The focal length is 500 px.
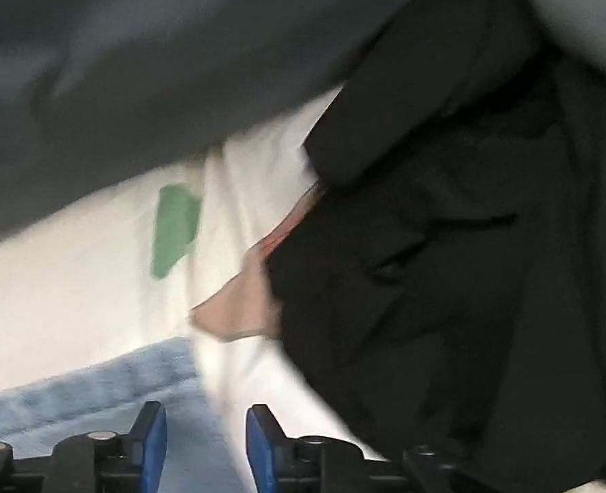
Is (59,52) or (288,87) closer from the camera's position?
(59,52)

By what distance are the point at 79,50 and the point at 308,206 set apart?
0.118 metres

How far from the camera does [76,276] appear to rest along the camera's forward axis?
0.219m

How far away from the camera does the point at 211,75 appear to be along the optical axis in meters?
0.208

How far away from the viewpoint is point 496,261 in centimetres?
19.6

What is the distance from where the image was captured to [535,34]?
0.211 m

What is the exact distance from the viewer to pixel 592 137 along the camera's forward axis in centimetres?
19.5

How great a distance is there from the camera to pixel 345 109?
0.221 metres

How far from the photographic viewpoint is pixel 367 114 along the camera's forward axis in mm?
217

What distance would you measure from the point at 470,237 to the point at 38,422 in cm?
17.0

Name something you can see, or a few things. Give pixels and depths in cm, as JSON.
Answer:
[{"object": "crumpled black garment", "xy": [490, 275], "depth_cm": 19.5}, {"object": "bulky dark grey duvet", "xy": [11, 34], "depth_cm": 16.0}, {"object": "denim", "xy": [53, 412], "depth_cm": 12.4}]

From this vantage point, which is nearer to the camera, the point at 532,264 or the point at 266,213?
the point at 532,264

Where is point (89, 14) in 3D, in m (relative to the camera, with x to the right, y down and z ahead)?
(-0.077, -0.091, 0.169)

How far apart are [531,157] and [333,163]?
8.7 cm

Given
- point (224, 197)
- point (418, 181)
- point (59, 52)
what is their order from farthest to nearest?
1. point (224, 197)
2. point (418, 181)
3. point (59, 52)

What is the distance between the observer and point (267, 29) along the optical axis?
0.655 ft

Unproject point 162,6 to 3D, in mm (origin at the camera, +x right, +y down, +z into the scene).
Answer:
(-50, -94, 177)

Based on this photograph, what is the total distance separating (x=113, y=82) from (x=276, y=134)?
3.32 inches
